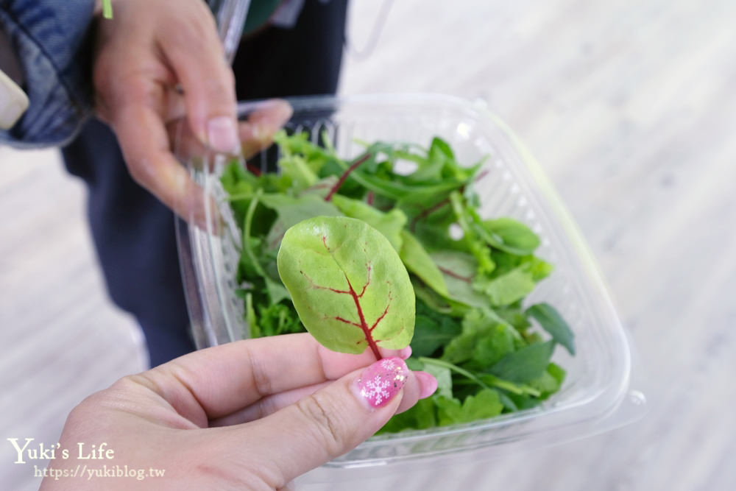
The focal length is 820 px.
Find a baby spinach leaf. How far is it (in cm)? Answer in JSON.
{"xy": [347, 284], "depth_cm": 23.3}
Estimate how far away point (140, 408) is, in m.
0.251
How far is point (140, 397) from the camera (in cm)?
25.5
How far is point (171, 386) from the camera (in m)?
0.267
